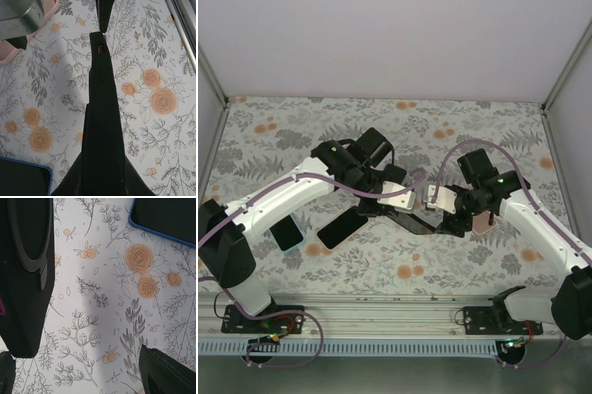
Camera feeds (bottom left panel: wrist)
- State whether the black case seen at (13, 259) appears left or right of the gripper.
- Left
- Looking through the gripper camera, what's the vertical distance between the gripper's aim line and the black case seen at (13, 259)? [centimeters] Roughly is fine.
- 6cm up
